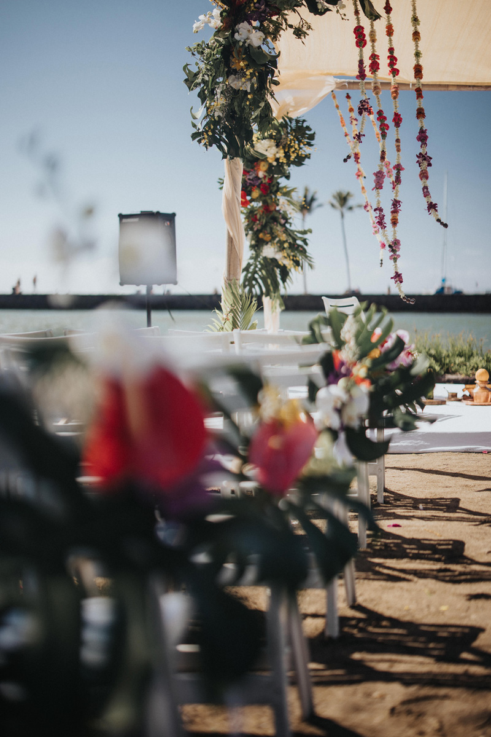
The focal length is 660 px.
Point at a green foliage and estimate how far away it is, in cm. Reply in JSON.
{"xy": [274, 207], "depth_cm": 440.5}
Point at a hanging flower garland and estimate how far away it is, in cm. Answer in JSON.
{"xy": [382, 130], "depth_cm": 356.5}
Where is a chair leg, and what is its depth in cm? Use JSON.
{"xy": [300, 658], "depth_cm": 151.5}
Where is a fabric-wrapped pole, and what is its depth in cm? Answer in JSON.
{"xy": [233, 218], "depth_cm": 402.7}
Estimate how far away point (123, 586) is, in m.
0.85
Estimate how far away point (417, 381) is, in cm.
155.5
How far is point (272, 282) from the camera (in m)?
4.38
